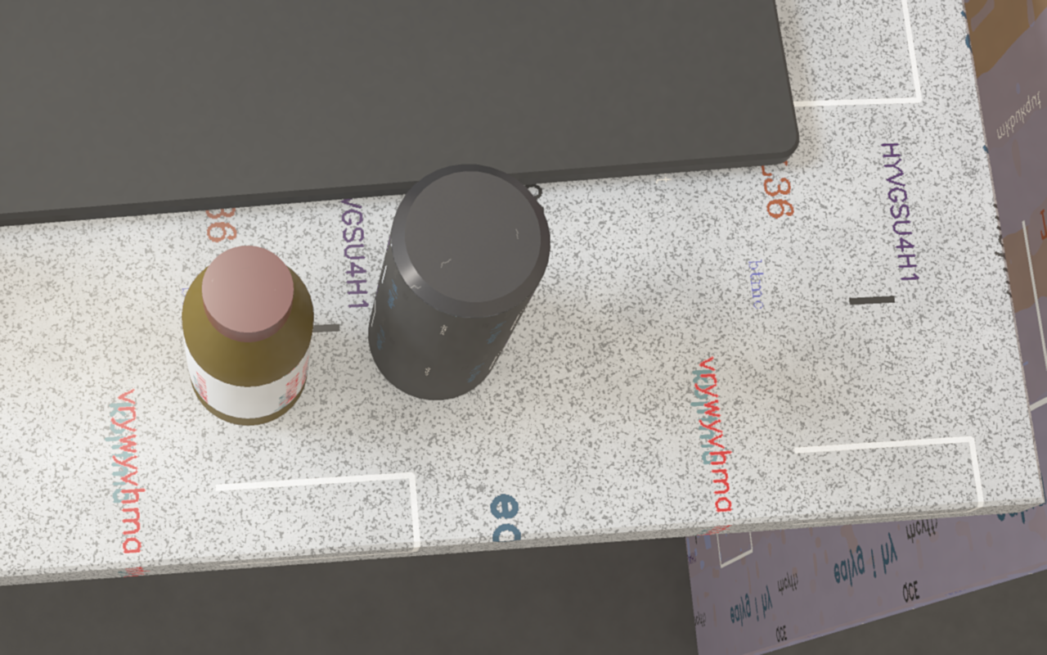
Q: Which is closest to the camera between the spot at (104,184) and the can at (456,279)?
A: can at (456,279)
Q: Which is closest to the camera between the spot at (403,290) and the spot at (544,287)?
A: spot at (403,290)
Q: Which is closest to the camera between the spot at (711,156) and the spot at (286,286)?
A: spot at (286,286)
Q: Which is closest to the camera between the spot at (769,60) and the spot at (404,316)?
A: spot at (404,316)
Q: If you stretched a string from the can at (456,279) straight to the bottle at (248,336), how long would it be? [inches] Number only.
A: 2.9
Q: how far between the spot at (544,287) and the spot at (711,156)
[inches] Number only.
A: 3.5
Q: What's the distance from my viewpoint to the bottle at (248,336)? [inches] Number only.
A: 23.4
